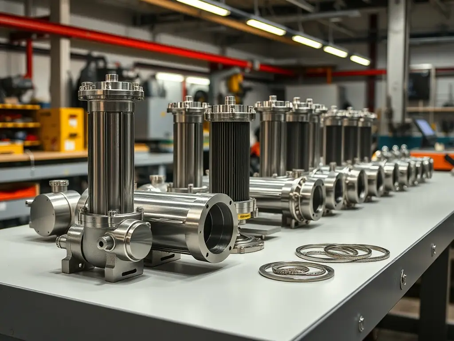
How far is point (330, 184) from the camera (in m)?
1.738
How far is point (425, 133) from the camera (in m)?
4.842
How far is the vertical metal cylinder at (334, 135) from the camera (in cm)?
231.1
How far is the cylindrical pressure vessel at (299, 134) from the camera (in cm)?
187.3
